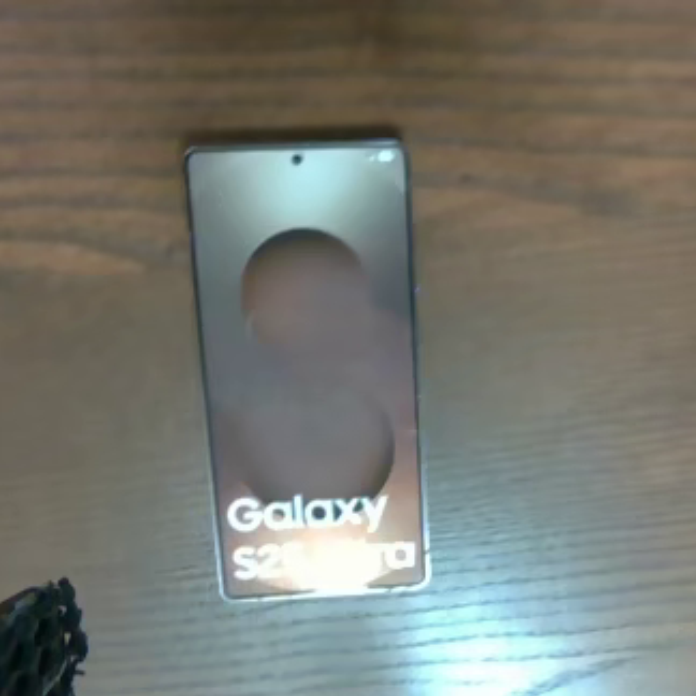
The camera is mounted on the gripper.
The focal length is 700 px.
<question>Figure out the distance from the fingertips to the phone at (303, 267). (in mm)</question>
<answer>Roughly 172 mm.</answer>
